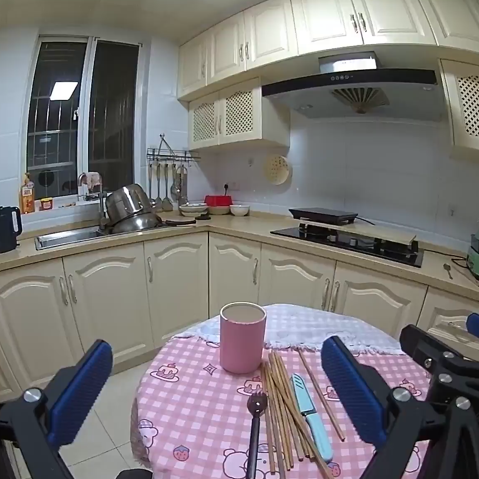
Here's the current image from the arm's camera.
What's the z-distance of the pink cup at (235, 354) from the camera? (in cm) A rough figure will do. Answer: About 42 cm
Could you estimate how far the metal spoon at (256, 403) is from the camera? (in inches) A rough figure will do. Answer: About 14 in
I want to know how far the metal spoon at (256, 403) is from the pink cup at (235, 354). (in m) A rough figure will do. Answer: About 0.10 m
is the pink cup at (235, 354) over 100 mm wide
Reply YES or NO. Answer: NO
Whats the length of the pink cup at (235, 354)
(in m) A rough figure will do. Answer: About 0.13 m
